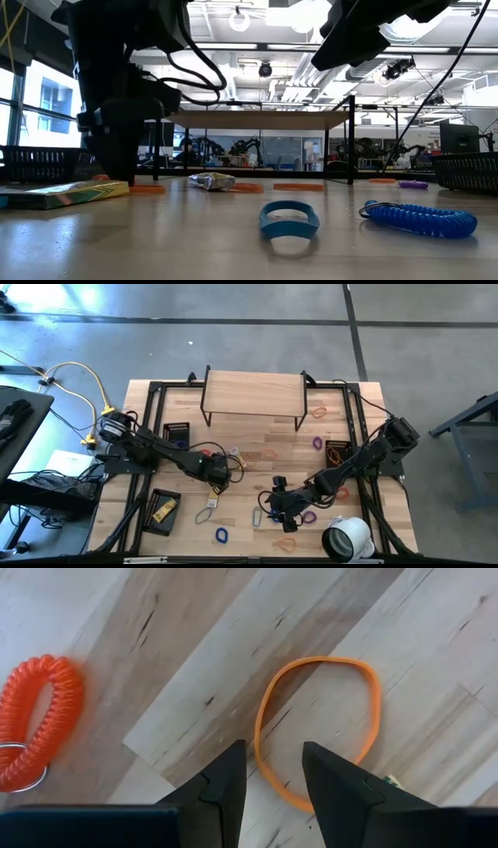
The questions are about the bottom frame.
How big is the gap between the gripper tips and the orange coil @ 35,719? No need to be exact. Answer: 11 centimeters from the fingertips.
